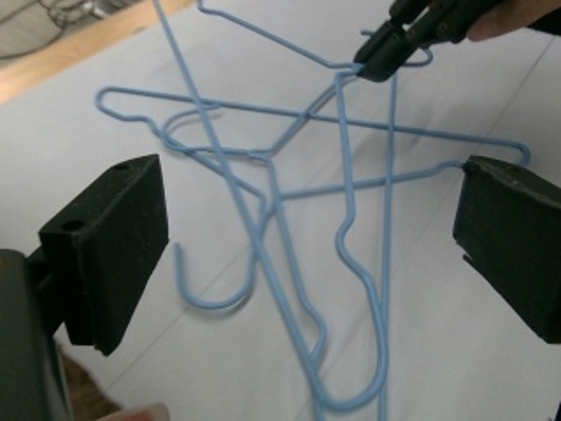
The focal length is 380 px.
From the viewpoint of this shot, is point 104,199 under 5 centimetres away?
No.

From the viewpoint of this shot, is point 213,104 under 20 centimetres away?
No.

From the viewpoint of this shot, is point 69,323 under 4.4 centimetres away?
No.

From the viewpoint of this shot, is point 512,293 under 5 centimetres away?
No.

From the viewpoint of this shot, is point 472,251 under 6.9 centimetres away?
No.

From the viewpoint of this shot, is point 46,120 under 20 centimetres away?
No.

